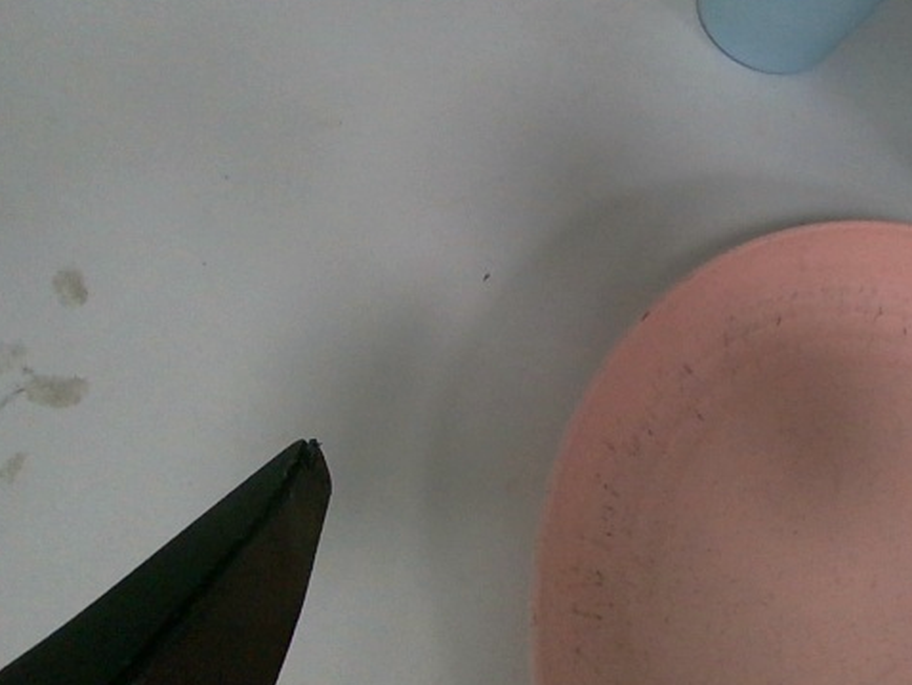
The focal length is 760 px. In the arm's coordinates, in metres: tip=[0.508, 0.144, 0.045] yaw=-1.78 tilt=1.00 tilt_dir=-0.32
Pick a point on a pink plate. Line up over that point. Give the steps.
Pink plate: pixel (750, 573)
Going straight down, the gripper lands at: (498, 564)
Gap right in the picture ≈ 0.071 m
Gap up in the picture ≈ -0.001 m
Picture right, in the arm's axes = (cos(yaw), sin(yaw)) = (cos(-1.78), sin(-1.78)) = (-0.208, -0.978)
Picture up, in the arm's axes = (-sin(yaw), cos(yaw)) = (0.978, -0.208)
Move = gap right × picture right + gap up × picture up = 0.071 × (-0.208, -0.978) + (-0.001) × (0.978, -0.208) = (-0.016, -0.069) m
Goal = tip + move = (0.508, 0.144) + (-0.016, -0.069) = (0.492, 0.075) m
Length of the move = √((-0.016)² + (-0.069)²) = 0.071 m
Lined up to begin with (within 0.02 m)? 0.071 ≥ 0.02, so no
